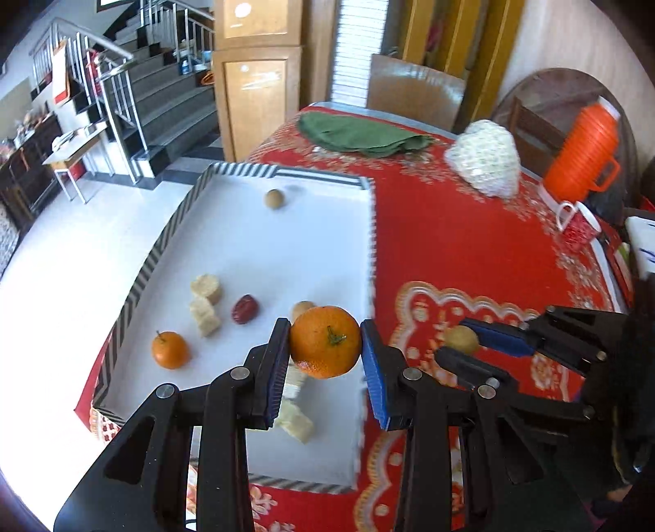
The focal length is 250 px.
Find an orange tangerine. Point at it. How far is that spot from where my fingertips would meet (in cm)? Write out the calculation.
Where the fingertips would meet: at (324, 333), depth ≈ 13.1 cm
Orange tangerine: at (326, 347), depth ≈ 10.1 cm
Forward = object depth - fingertip depth = 10.1 - 13.1 = -3.0 cm
Right of the fingertips ≈ 0.1 cm
Down from the fingertips ≈ -0.2 cm
Straight-line distance = sqrt(forward^2 + right^2 + down^2) = sqrt((-3.0)^2 + 0.1^2 + (-0.2)^2) = 3.0 cm
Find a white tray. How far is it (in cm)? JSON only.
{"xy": [229, 170], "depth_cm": 30.9}
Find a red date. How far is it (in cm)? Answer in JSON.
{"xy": [245, 309], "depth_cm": 21.0}
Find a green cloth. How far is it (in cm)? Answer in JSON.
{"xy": [360, 133], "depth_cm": 41.8}
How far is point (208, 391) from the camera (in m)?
0.067
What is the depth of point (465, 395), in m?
0.068
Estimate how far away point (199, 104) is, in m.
1.944
